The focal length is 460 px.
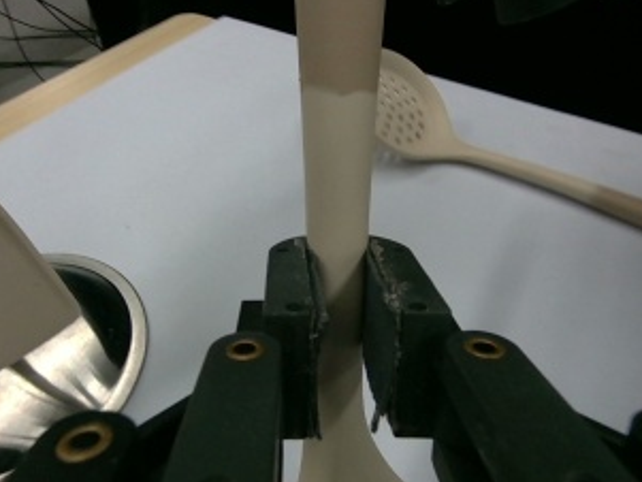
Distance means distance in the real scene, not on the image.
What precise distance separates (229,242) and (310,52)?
251 millimetres

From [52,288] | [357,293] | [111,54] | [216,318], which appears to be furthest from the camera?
[111,54]

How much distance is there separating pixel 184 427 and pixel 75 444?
0.015 meters

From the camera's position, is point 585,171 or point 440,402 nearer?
point 440,402

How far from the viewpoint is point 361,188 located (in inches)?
3.24

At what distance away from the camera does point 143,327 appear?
0.856 ft

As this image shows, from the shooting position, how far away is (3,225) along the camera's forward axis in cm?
14.9

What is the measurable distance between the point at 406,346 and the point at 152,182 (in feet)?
1.066

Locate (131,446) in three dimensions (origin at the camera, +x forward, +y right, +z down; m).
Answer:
(0.055, -0.023, 0.025)

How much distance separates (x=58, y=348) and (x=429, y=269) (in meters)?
0.230

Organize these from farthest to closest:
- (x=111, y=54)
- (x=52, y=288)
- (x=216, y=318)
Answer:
(x=111, y=54), (x=216, y=318), (x=52, y=288)

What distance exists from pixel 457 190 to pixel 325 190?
0.311 metres

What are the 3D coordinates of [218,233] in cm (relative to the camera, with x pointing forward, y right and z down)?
(32.3, -7.2, -0.5)

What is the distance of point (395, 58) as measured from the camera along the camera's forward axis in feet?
1.314

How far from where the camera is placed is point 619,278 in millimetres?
318

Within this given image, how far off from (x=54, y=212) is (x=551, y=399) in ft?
1.149

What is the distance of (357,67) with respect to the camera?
7.5cm

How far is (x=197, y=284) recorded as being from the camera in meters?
0.289

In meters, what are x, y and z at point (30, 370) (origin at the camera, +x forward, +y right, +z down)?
(0.233, -0.152, 0.068)

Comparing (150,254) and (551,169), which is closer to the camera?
(150,254)

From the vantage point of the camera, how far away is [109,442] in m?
0.055

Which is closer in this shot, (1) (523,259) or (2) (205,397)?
(2) (205,397)

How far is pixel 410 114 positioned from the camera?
0.400 metres
